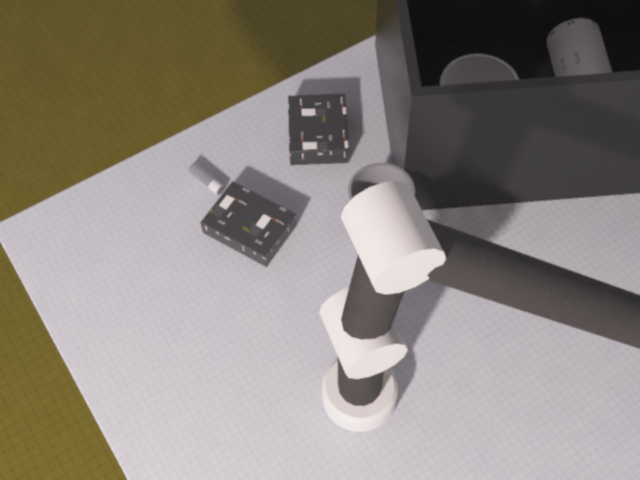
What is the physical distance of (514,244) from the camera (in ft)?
3.681

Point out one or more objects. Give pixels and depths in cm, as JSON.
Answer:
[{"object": "battery", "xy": [206, 178], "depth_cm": 115.8}]

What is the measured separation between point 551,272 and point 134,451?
48.1 centimetres

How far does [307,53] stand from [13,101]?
68.1 cm

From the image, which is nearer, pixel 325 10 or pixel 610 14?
pixel 610 14

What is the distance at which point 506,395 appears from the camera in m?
1.030

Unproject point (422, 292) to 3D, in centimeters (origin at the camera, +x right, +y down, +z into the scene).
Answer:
(11.6, 6.0, 109.3)

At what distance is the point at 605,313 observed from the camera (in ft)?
2.667

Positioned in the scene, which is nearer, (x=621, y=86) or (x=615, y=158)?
(x=621, y=86)

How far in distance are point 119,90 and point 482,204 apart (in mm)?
1276

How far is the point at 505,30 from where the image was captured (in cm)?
125.4

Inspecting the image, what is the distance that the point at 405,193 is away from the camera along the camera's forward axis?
742 mm

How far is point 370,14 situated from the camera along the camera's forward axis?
2.304 m

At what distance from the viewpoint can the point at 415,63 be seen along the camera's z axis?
976 millimetres

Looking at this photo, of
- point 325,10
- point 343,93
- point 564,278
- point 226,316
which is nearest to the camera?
point 564,278

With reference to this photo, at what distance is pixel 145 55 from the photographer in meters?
2.252

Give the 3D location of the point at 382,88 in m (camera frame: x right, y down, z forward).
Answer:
(0.079, -0.193, 1.224)

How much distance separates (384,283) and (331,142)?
455 mm
